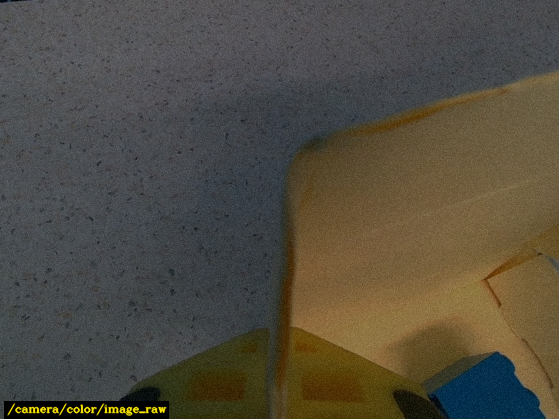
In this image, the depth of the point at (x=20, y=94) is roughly 26.0 cm.
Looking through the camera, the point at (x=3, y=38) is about 28.5 cm away.
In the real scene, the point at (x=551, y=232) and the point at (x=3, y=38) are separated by 39.0 cm, point to point.
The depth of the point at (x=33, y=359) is 18.2 cm.
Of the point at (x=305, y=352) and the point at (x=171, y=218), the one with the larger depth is the point at (x=171, y=218).
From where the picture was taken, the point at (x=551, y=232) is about 17.3 cm away.
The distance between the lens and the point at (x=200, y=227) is 22.6 cm.
